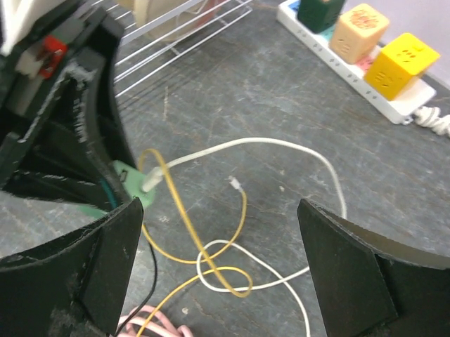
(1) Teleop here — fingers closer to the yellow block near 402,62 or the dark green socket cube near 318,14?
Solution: the yellow block
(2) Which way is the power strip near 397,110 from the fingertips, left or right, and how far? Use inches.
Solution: right: 10.6 inches
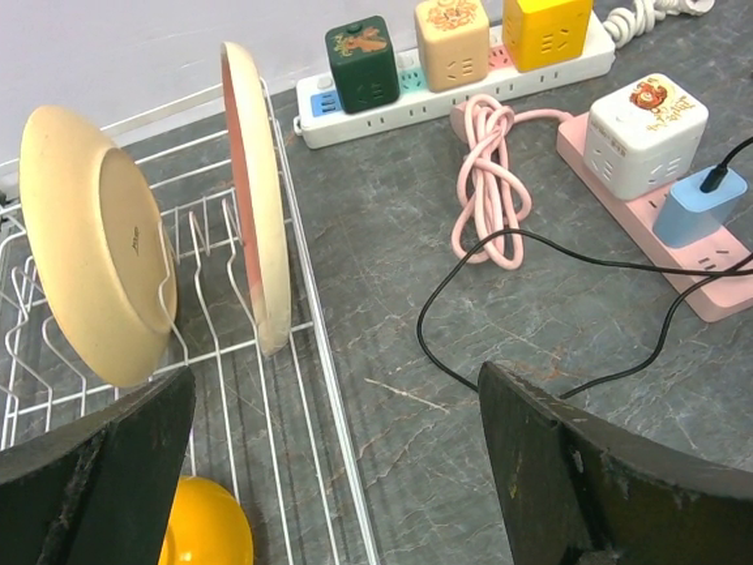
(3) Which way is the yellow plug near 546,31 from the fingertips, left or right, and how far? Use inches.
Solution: right: 7.0 inches
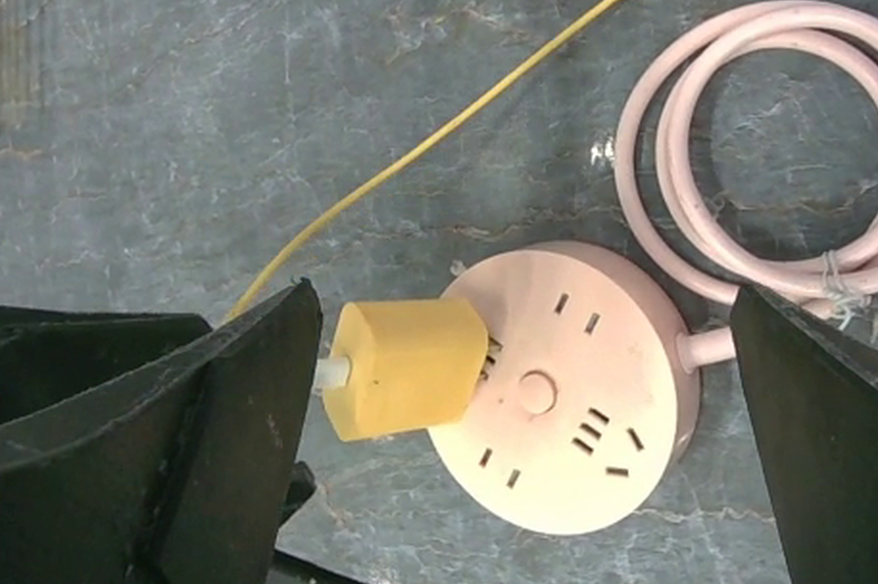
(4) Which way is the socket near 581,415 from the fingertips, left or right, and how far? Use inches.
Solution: right: 0.7 inches
